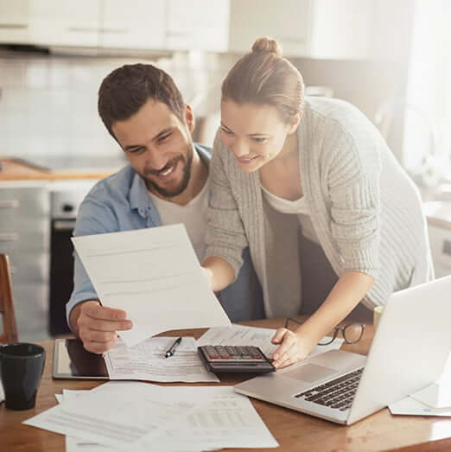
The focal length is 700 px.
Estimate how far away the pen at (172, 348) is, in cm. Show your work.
Edges: (182, 338), (165, 358)
Actual size across the line of sight ~ 5.0 cm
Size in pixels = sqrt((182 - 165)**2 + (358 - 338)**2) = 26 px
Depth = focal length * actual size / size in pixels = 700 * 5.0 / 26 = 134.6 cm
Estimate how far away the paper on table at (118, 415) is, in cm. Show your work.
Edges: (34, 416), (185, 415)
Actual size across the line of sight ~ 23.1 cm
Size in pixels = sqrt((185 - 34)**2 + (416 - 415)**2) = 151 px
Depth = focal length * actual size / size in pixels = 700 * 23.1 / 151 = 107.1 cm
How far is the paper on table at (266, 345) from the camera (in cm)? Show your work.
Edges: (208, 329), (338, 349)
Actual size across the line of sight ~ 26.9 cm
Size in pixels = sqrt((338 - 208)**2 + (349 - 329)**2) = 132 px
Depth = focal length * actual size / size in pixels = 700 * 26.9 / 132 = 142.7 cm
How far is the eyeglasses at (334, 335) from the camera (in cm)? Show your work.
Edges: (283, 327), (364, 332)
Actual size across the line of sight ~ 17.1 cm
Size in pixels = sqrt((364 - 283)**2 + (332 - 327)**2) = 81 px
Depth = focal length * actual size / size in pixels = 700 * 17.1 / 81 = 147.8 cm
